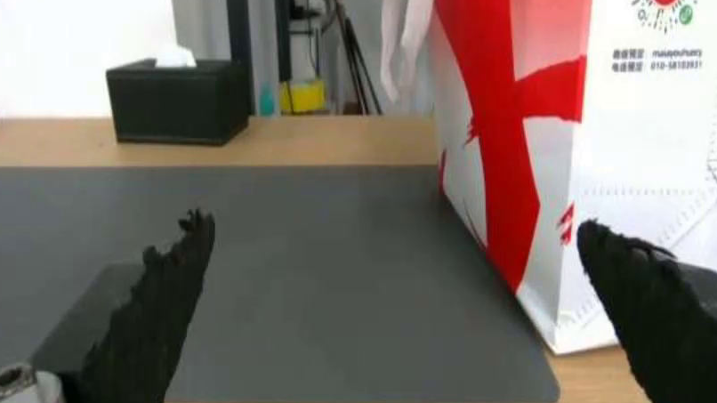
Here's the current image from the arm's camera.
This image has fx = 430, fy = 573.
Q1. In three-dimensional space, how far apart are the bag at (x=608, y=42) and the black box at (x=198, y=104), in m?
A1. 0.619 m.

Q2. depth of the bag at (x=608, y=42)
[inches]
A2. 10.5 in.

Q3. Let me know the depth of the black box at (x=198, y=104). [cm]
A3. 71.4 cm.

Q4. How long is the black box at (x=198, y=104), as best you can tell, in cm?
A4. 23.0 cm.

